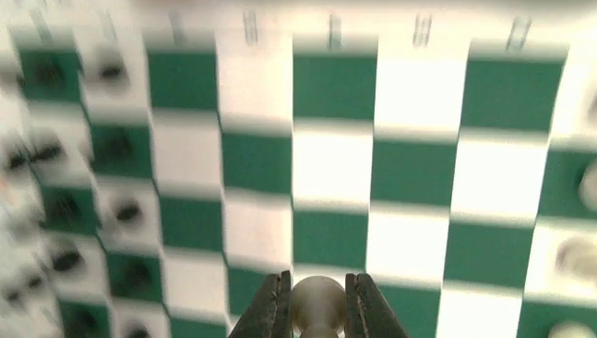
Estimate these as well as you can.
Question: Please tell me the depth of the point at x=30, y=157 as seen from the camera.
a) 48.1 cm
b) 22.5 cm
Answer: b

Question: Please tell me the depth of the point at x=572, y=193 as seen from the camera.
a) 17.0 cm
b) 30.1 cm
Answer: a

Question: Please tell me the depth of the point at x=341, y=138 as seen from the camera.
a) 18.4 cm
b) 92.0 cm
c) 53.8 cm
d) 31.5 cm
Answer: a

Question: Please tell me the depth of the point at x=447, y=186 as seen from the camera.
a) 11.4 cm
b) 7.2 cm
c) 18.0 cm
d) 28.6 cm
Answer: c

